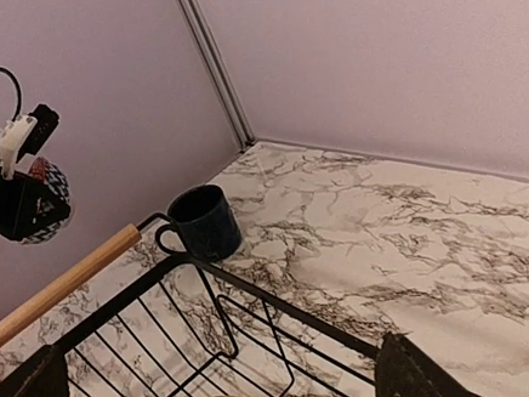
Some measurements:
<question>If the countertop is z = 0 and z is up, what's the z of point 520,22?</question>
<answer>about 21.5 cm</answer>
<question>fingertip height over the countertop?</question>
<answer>about 29.6 cm</answer>
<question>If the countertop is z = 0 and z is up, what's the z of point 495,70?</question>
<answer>about 15.0 cm</answer>
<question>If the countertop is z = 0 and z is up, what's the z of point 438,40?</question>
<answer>about 19.3 cm</answer>
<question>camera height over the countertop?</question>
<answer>about 37.8 cm</answer>
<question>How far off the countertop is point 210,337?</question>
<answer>about 0.0 cm</answer>
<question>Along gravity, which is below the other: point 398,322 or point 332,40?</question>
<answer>point 398,322</answer>
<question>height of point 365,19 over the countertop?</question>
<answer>about 23.0 cm</answer>
